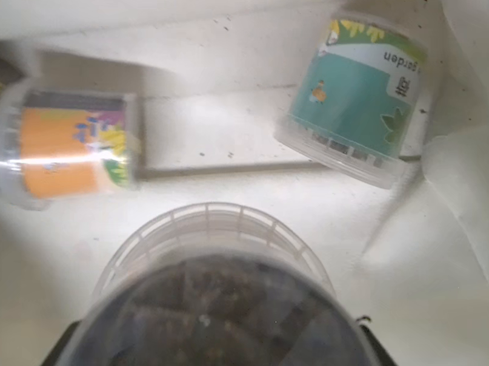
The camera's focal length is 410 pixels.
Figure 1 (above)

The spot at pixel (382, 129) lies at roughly one hundred ninety-one millimetres from the camera.
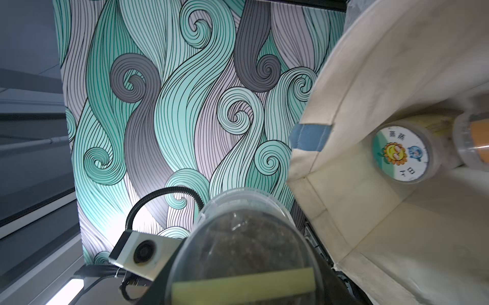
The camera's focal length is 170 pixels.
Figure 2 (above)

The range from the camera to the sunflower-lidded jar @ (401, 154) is two hundred forty-one millimetres.
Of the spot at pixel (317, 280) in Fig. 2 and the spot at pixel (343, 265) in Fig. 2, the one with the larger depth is the spot at pixel (343, 265) in Fig. 2.
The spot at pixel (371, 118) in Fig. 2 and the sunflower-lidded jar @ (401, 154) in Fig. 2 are one hundred twelve millimetres apart.
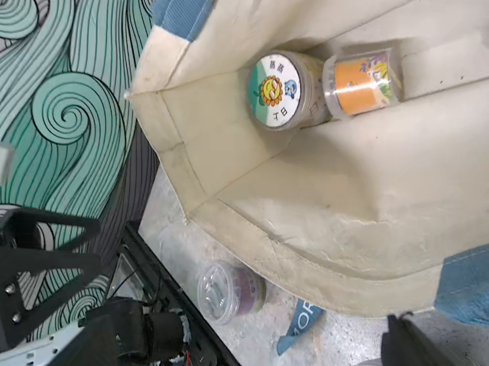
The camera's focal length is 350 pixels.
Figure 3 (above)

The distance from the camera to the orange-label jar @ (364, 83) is three hundred forty-one millimetres.
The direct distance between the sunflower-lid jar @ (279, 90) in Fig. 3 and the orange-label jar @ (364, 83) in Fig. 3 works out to eighty-nine millimetres.
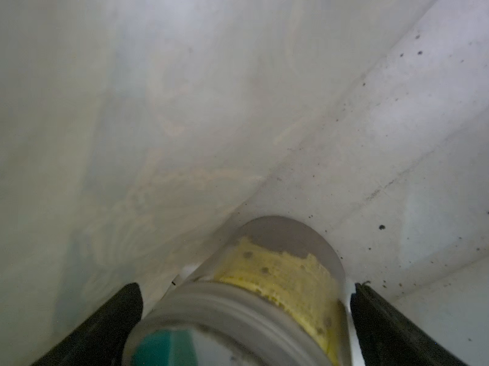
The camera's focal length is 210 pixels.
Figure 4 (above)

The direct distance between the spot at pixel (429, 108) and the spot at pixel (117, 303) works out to one hundred forty-seven millimetres.
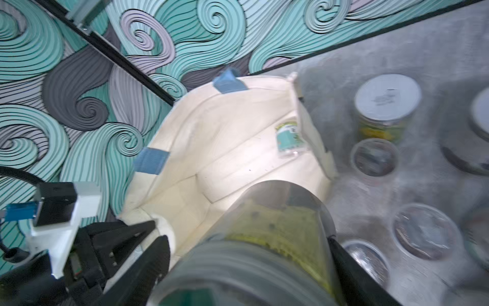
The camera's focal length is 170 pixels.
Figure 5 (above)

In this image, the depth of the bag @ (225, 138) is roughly four hundred twenty-seven millimetres.
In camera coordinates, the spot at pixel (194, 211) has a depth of four hundred three millimetres.
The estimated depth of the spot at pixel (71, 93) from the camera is five hundred sixty millimetres.
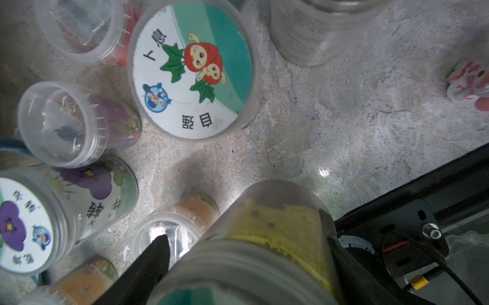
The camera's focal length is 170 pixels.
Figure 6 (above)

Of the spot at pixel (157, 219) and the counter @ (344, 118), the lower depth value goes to the spot at pixel (157, 219).
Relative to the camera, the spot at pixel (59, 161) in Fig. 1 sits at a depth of one hundred ninety-nine millimetres.
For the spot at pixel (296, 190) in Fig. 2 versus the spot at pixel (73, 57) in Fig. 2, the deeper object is the spot at pixel (73, 57) in Fig. 2.
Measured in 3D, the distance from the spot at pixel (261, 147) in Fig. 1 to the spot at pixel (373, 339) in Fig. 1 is one hundred fifty-four millimetres.
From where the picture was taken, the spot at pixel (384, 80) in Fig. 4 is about eighty-eight millimetres away.
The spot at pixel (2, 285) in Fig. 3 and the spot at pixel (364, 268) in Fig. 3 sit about two hundred sixty-six millimetres from each other.
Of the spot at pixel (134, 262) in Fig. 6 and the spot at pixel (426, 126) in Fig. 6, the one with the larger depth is the spot at pixel (426, 126) in Fig. 6.
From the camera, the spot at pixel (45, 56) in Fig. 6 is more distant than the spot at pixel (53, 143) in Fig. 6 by forty-eight millimetres.
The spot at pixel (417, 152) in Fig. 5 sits three hundred eleven millimetres from the camera.
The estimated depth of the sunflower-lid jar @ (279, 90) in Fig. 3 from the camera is three hundred seventy-eight millimetres.
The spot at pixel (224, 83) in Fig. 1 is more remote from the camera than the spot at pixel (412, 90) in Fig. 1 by forty-eight millimetres.
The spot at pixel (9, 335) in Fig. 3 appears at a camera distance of two hundred fifty-two millimetres.
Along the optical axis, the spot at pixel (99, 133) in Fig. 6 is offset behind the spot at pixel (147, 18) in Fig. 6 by forty-four millimetres.
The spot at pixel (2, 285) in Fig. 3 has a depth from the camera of two hundred fifty-two millimetres.
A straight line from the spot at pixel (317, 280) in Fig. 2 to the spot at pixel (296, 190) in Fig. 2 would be one hundred eighty-nine millimetres long.
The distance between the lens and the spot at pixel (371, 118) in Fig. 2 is one hundred seventy-eight millimetres.
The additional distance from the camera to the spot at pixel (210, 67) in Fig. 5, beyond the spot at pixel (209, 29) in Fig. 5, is one hundred nineteen millimetres.
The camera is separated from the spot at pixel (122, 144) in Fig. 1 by two hundred three millimetres.
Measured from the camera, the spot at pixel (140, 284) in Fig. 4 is one hundred twenty-one millimetres away.
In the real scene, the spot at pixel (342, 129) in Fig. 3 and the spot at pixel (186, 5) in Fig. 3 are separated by two hundred thirty-four millimetres, point to point.
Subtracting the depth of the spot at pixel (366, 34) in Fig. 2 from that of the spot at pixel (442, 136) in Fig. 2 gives one hundred twenty-two millimetres.
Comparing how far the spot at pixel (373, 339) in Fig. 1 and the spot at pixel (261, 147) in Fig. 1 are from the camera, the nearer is the spot at pixel (373, 339) in Fig. 1.
